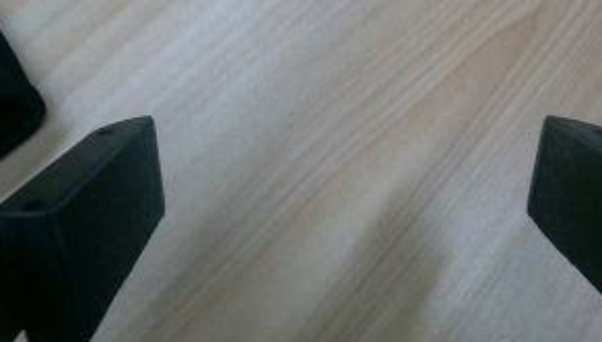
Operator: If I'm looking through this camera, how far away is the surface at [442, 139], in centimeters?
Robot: 13.2 cm
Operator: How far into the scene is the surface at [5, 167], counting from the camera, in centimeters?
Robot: 11.8 cm
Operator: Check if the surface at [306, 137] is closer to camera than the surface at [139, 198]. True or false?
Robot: false
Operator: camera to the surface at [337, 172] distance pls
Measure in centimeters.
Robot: 12.6 cm
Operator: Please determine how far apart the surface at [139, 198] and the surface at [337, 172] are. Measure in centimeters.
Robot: 5.6 cm
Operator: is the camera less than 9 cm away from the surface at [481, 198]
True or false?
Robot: false
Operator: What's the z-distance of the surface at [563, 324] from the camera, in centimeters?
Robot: 11.9 cm
